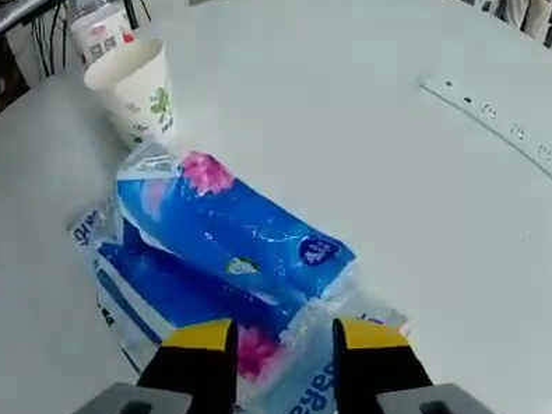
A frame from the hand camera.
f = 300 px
Query: Quick one: depth of the blue tissue packs at [221, 260]?
(A) 141 mm (B) 283 mm
Result: A
Query: How far away does the spot at [382, 154] sit from the point where this was shot?
(A) 229 mm (B) 132 mm
Result: A
Query: Say the depth of the spot at [366, 160].
(A) 461 mm (B) 226 mm (C) 111 mm
Result: B
Query: Let me know the depth of the spot at [87, 294].
(A) 167 mm (B) 110 mm
Result: A
Query: At what distance from the camera does the spot at [267, 178] appear?
(A) 218 mm (B) 120 mm
Result: A
